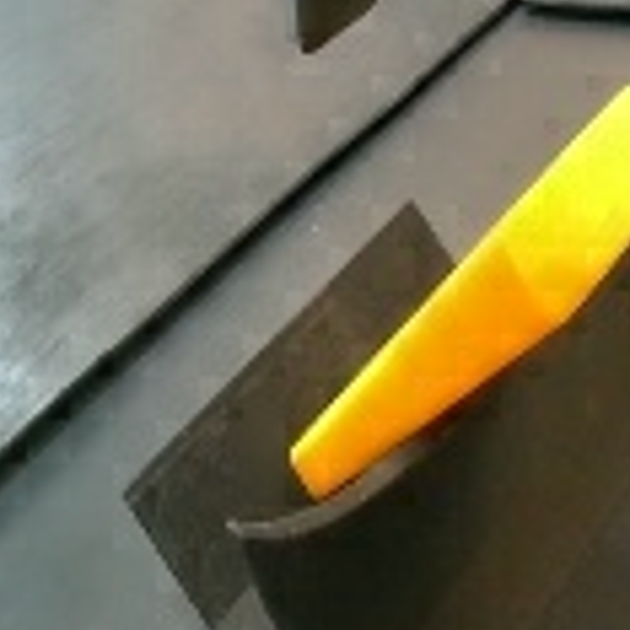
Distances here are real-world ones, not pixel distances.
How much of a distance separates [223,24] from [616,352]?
11.10 inches

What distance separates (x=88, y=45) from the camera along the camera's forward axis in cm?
42.0

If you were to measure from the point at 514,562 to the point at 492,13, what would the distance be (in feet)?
1.052

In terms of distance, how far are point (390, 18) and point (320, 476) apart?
0.261 meters

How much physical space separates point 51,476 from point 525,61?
26.6 centimetres

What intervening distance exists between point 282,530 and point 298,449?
0.317 ft

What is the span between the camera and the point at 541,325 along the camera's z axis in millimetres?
124

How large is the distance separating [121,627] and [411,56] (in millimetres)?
270

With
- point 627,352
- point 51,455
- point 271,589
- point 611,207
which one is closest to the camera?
point 611,207

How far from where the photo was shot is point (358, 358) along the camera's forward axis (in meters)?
0.275

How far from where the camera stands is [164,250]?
1.288 ft

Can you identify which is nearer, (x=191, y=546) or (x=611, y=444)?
(x=611, y=444)

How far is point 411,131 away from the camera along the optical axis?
0.422 meters

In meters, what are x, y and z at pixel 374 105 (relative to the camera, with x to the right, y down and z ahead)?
(0.031, -0.080, 0.433)

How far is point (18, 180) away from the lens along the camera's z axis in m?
0.394

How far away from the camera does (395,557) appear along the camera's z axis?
0.569 ft

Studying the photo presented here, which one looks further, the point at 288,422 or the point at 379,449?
the point at 288,422

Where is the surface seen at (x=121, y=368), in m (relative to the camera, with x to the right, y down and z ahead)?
(-0.083, 0.018, 0.384)

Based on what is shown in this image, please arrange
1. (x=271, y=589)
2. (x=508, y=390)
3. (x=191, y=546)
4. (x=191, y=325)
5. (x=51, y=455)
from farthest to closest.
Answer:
(x=191, y=325) → (x=51, y=455) → (x=191, y=546) → (x=508, y=390) → (x=271, y=589)

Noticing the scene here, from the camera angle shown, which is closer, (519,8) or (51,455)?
(51,455)

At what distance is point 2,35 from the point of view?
41.5cm

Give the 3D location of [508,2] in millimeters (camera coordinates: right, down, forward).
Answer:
(110, -133, 472)

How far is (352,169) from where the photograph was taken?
0.422m
